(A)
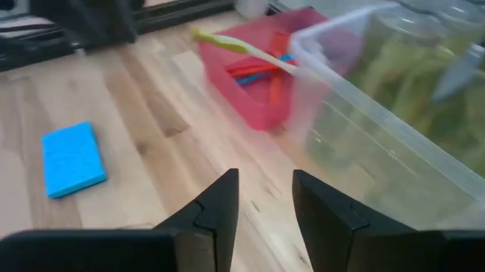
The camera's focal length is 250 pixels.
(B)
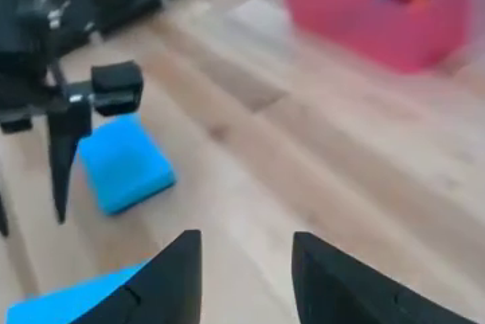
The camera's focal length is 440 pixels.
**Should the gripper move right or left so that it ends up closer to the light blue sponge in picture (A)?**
left

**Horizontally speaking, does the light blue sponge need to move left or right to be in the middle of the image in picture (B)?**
right

